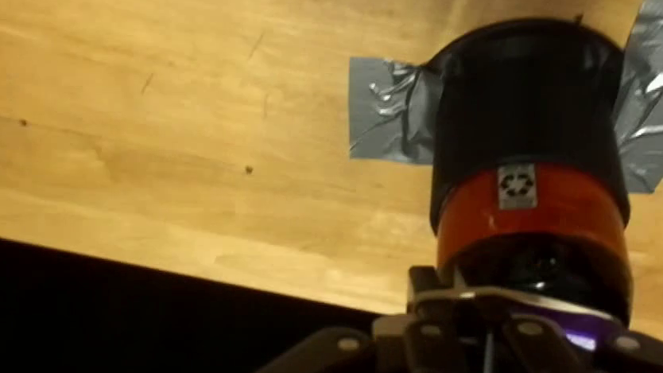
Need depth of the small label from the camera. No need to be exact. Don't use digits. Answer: Twenty-two centimetres
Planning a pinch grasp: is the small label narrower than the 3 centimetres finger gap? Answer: Yes
